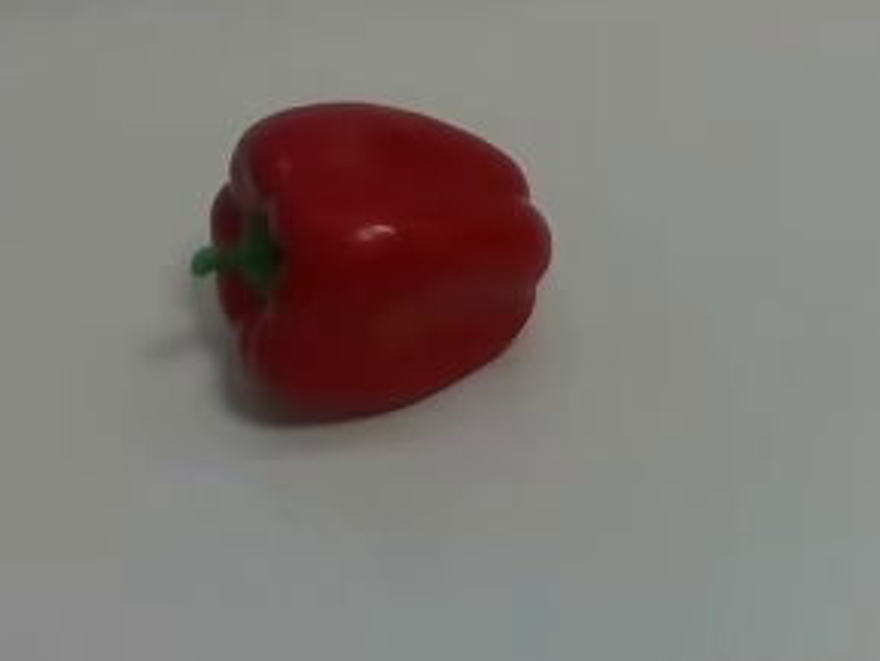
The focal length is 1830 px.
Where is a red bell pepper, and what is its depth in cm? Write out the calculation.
Position in the image: (376, 251)
Edges: (228, 318), (518, 169)
Size in pixels = √((518 - 228)² + (318 - 169)²) = 326 px
Actual size ≈ 9.0 cm
Distance = focal length · actual size / size in pixels = 1830 · 9.0 / 326 = 50.5 cm
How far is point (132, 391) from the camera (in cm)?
53.0
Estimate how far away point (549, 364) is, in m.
0.543
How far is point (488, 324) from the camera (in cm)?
52.4
